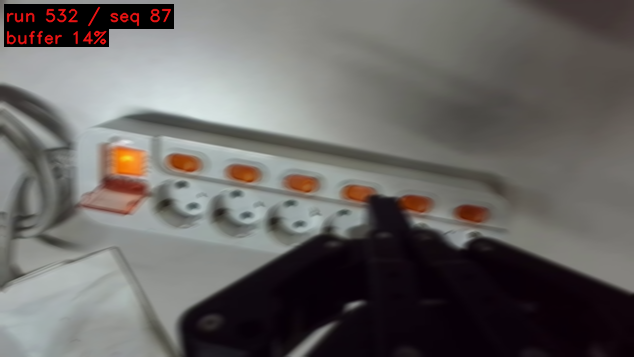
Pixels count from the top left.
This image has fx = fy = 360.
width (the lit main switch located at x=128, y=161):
2.3 centimeters.
